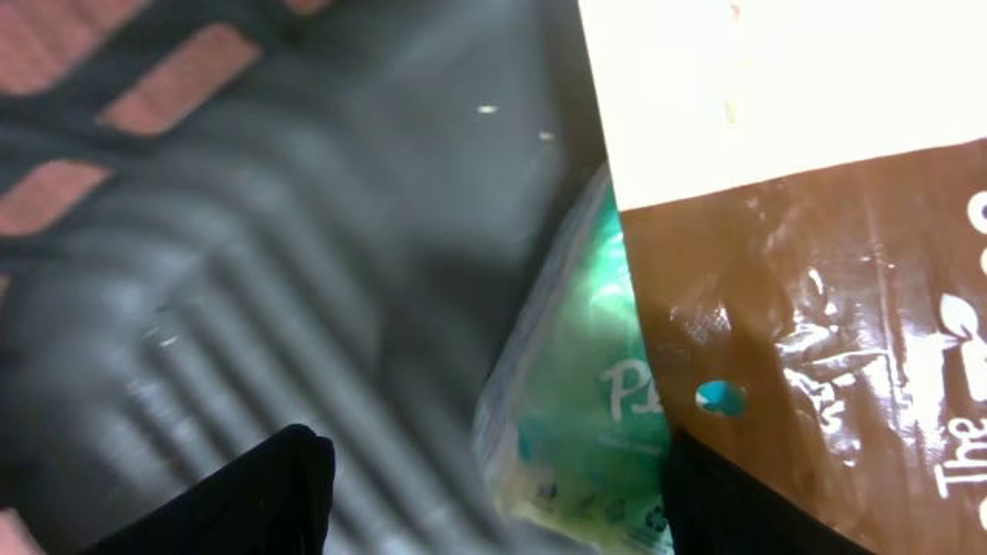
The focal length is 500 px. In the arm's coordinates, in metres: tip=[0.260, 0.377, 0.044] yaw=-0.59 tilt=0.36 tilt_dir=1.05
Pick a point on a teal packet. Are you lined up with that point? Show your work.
Teal packet: pixel (571, 426)
Where the gripper would land: (493, 414)
Offset right in the image ≈ 0.016 m
Offset up in the image ≈ 0.006 m, after correcting for the viewing angle (in raw pixels, the point is below the landing spot)
Image right, in the arm's axes = (cos(yaw), sin(yaw)) = (cos(-0.59), sin(-0.59)) = (0.831, -0.556)
Image up, in the arm's axes = (-sin(yaw), cos(yaw)) = (0.556, 0.831)
Move = offset right × image right + offset up × image up = 0.016 × (0.831, -0.556) + 0.006 × (0.556, 0.831) = (0.017, -0.004) m
New position = tip + move = (0.260, 0.377) + (0.017, -0.004) = (0.277, 0.373) m
Distance to move = √(0.017² + (-0.004)²) = 0.017 m
Lined up (within 0.02 m)? 0.017 < 0.02, so yes
